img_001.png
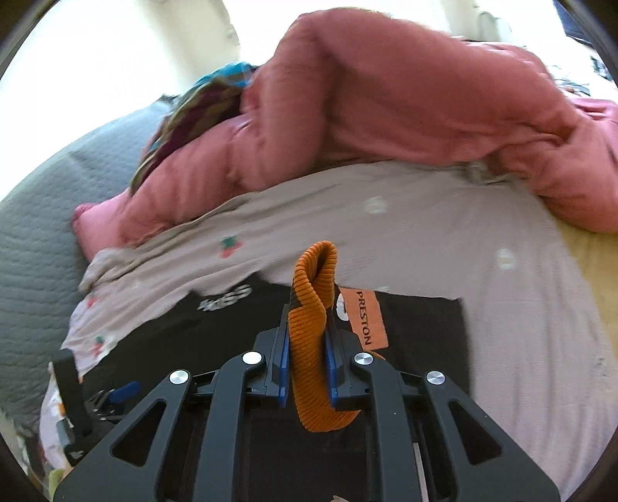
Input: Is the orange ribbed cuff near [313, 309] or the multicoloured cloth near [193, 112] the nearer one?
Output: the orange ribbed cuff
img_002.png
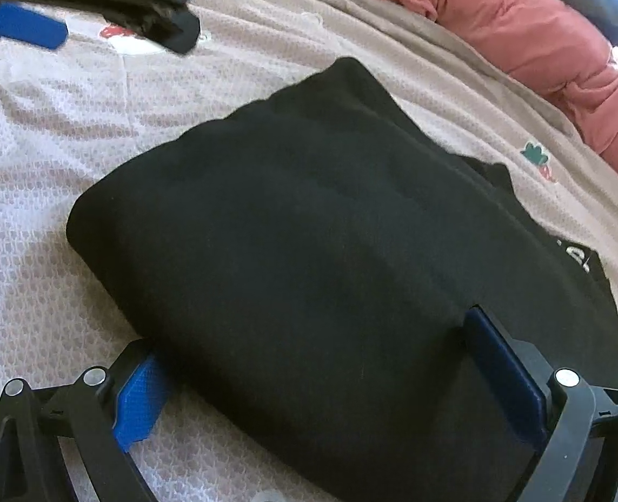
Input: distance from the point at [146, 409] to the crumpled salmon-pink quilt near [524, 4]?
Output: 0.555m
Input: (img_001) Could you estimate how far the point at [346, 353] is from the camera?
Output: 0.081m
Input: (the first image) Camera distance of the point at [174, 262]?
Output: 0.485m
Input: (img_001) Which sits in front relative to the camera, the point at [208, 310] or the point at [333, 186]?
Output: the point at [208, 310]
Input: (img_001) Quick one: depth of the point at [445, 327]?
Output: 0.209m
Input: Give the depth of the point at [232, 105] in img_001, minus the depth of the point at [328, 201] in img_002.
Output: 0.376m
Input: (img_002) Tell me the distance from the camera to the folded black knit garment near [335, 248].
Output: 0.116m
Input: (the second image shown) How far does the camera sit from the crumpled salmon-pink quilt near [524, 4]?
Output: 0.292m
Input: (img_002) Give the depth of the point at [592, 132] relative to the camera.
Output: 0.309m
